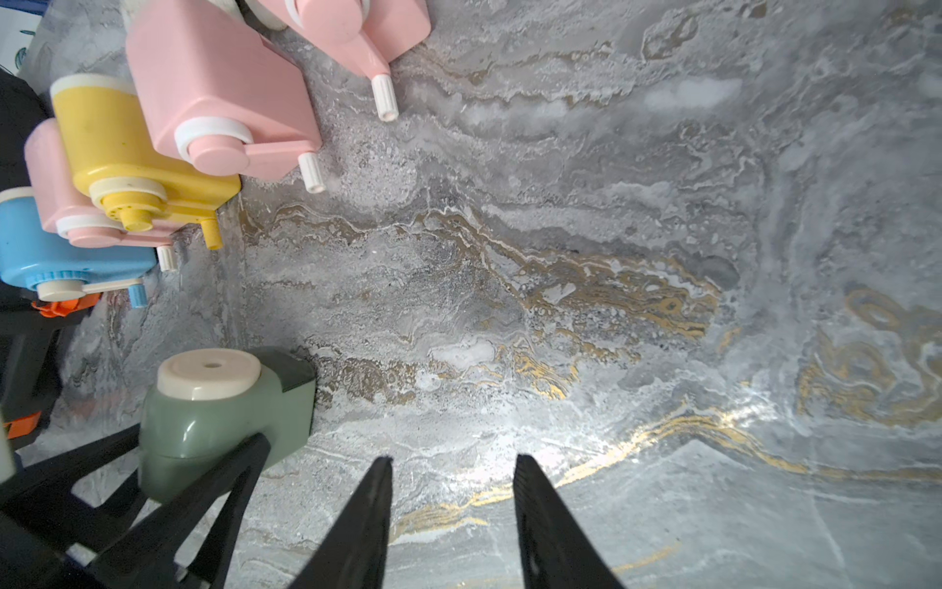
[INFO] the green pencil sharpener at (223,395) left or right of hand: left
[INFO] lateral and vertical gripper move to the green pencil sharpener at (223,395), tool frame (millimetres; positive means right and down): (-132, 46)
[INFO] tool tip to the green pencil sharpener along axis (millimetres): 77
